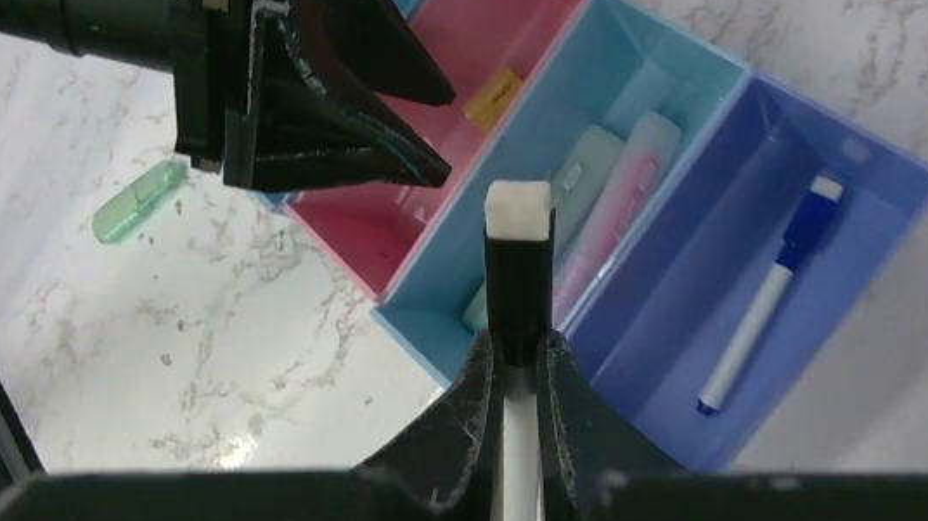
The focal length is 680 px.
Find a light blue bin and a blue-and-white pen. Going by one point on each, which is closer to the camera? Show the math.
Light blue bin: at (624, 61), depth ~ 31.6 cm
Blue-and-white pen: at (811, 218), depth ~ 27.8 cm
Comparison: 27.8 < 31.6
Closer: blue-and-white pen
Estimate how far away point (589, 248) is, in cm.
30.7
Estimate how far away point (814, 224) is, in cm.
27.8
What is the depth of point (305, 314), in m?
0.40
